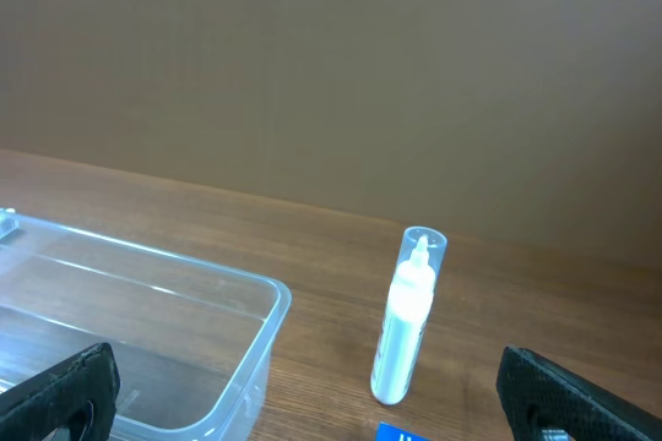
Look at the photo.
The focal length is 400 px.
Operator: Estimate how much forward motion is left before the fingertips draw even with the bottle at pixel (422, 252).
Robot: 0.164 metres
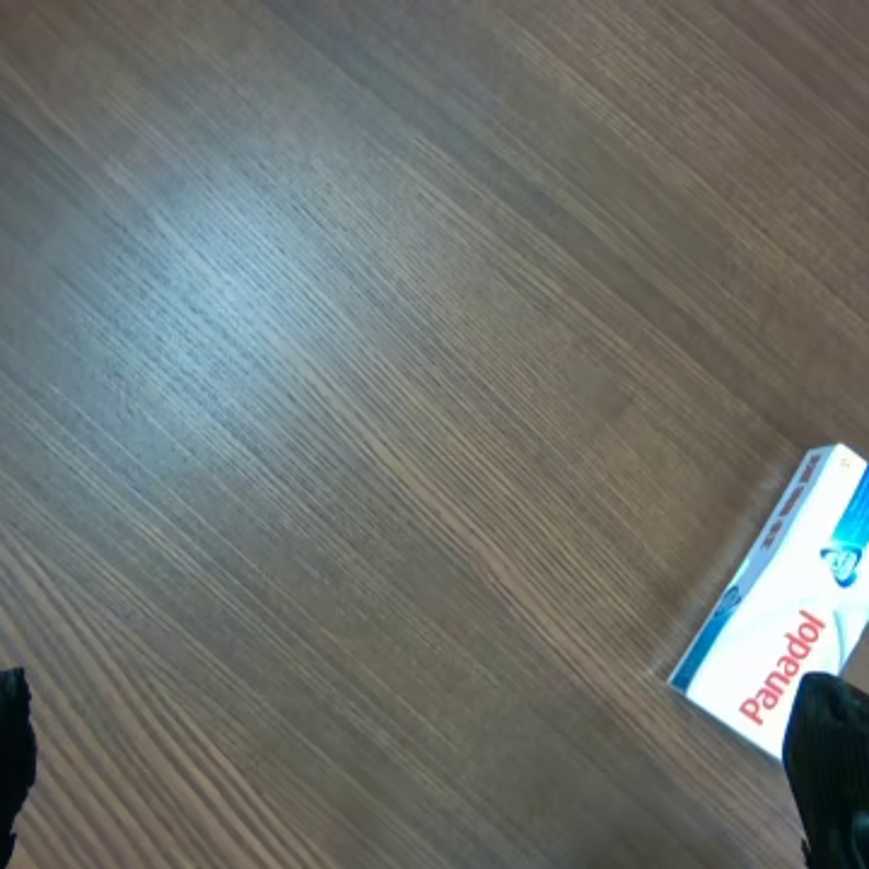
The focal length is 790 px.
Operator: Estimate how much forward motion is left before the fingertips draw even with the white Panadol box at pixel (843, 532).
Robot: 0.190 metres
